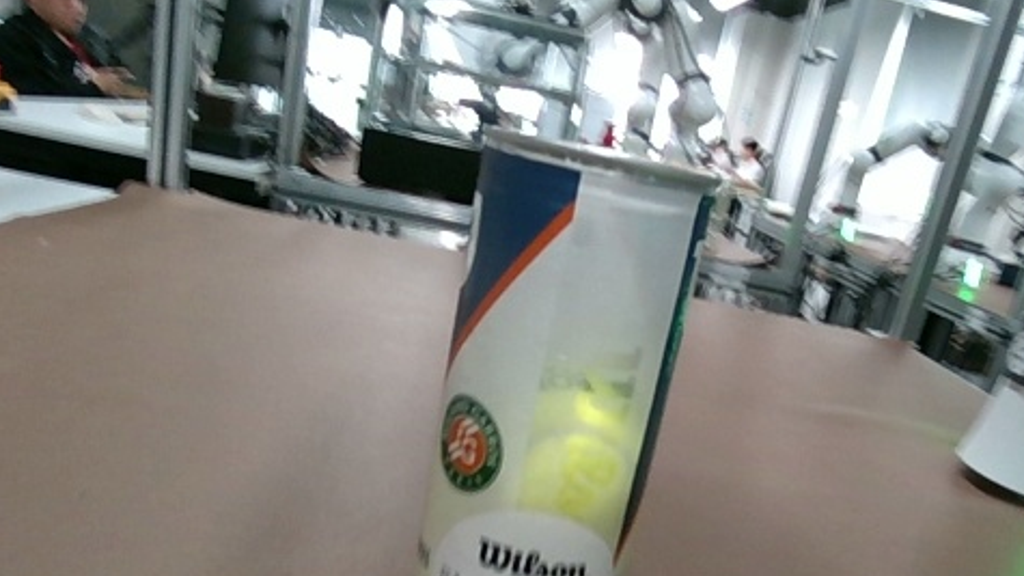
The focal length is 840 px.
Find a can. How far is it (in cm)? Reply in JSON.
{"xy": [587, 238], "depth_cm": 22.6}
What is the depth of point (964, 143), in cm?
129.3
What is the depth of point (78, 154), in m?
1.70
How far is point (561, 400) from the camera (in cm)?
24.0
